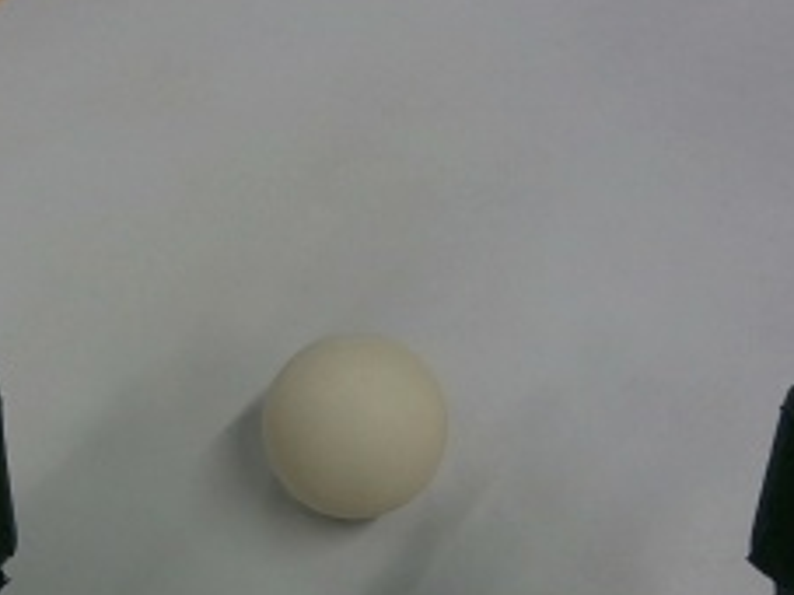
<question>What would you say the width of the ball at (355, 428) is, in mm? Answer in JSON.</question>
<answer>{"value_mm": 40}</answer>
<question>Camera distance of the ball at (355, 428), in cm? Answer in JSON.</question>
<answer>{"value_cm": 15.1}</answer>
